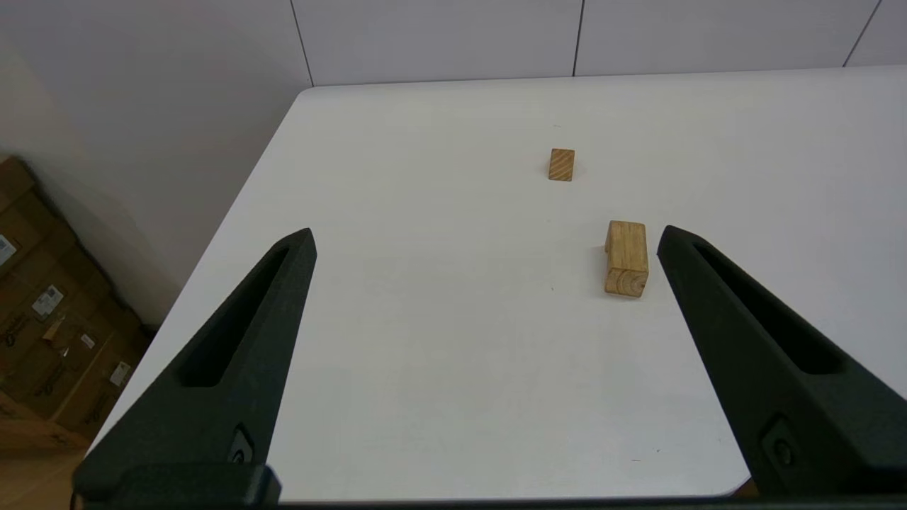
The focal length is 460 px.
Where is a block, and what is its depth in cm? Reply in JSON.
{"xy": [625, 243], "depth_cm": 37.7}
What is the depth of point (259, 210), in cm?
47.8
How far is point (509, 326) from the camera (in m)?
0.359
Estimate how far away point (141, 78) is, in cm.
70.5
